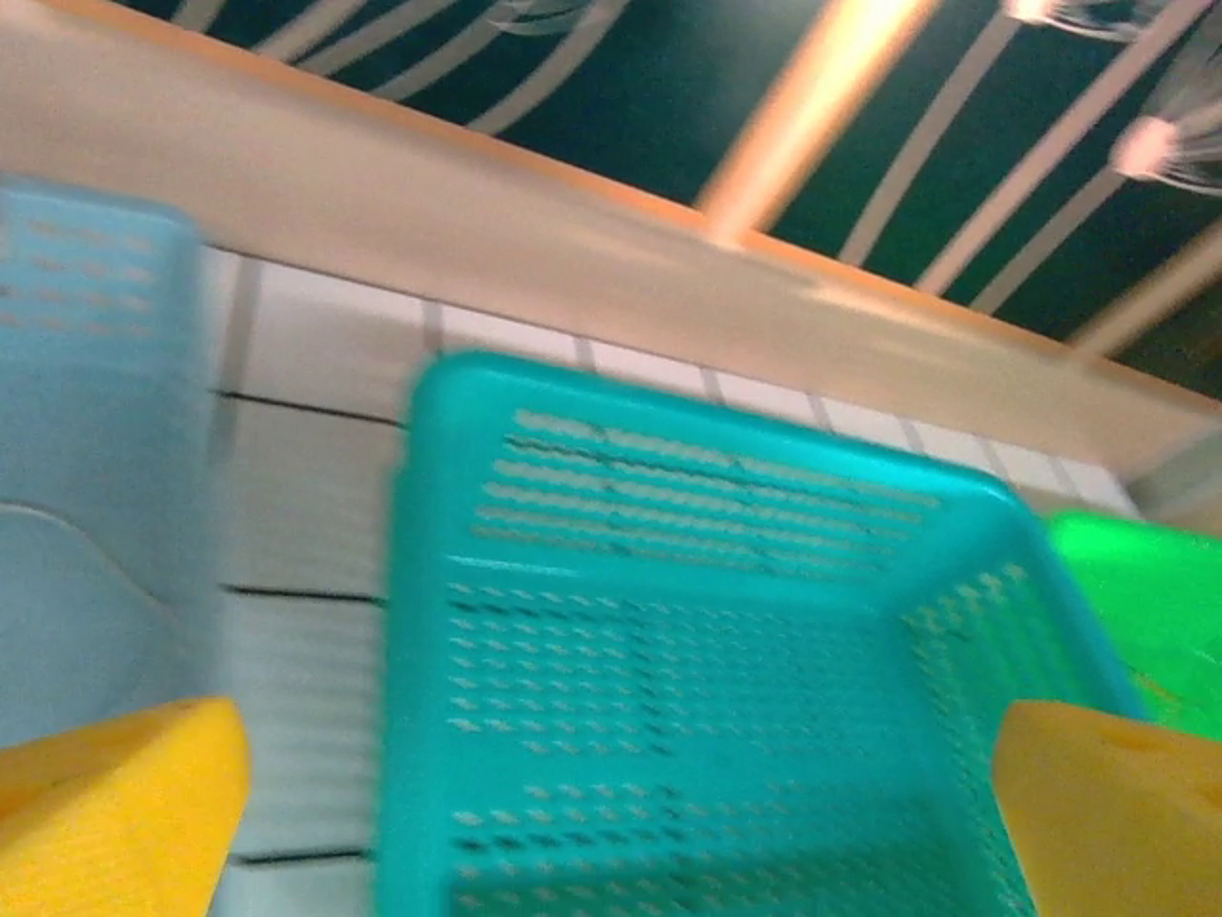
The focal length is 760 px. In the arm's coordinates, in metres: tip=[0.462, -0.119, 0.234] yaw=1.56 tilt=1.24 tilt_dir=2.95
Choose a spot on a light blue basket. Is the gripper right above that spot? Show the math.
Light blue basket: at (107, 577)
Going straight down, the gripper lands: below the picture
Error right in the picture ≈ -0.101 m
Error up in the picture ≈ 0.118 m
Picture right, in the arm's axes = (cos(yaw), sin(yaw)) = (cos(1.56), sin(1.56)) = (0.011, 1.000)
Picture up, in the arm's axes = (-sin(yaw), cos(yaw)) = (-1.000, 0.011)
Move = error right · picture right + error up · picture up = -0.101 · (0.011, 1.000) + 0.118 · (-1.000, 0.011) = (-0.119, -0.100) m
New position = tip + move = (0.462, -0.119) + (-0.119, -0.100) = (0.343, -0.219) m
Distance to move = √((-0.119)² + (-0.100)²) = 0.155 m
Lined up (within 0.02 m)? 0.155 ≥ 0.02, so no
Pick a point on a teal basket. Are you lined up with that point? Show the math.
Teal basket: at (715, 650)
Going straight down, the gripper lands: below the picture
Error right in the picture ≈ 0.170 m
Error up in the picture ≈ 0.154 m
Picture right, in the arm's axes = (cos(yaw), sin(yaw)) = (cos(1.56), sin(1.56)) = (0.011, 1.000)
Picture up, in the arm's axes = (-sin(yaw), cos(yaw)) = (-1.000, 0.011)
Move = error right · picture right + error up · picture up = 0.170 · (0.011, 1.000) + 0.154 · (-1.000, 0.011) = (-0.152, 0.172) m
New position = tip + move = (0.462, -0.119) + (-0.152, 0.172) = (0.310, 0.053) m
Distance to move = √((-0.152)² + 0.172²) = 0.230 m
Lined up (within 0.02 m)? 0.230 ≥ 0.02, so no
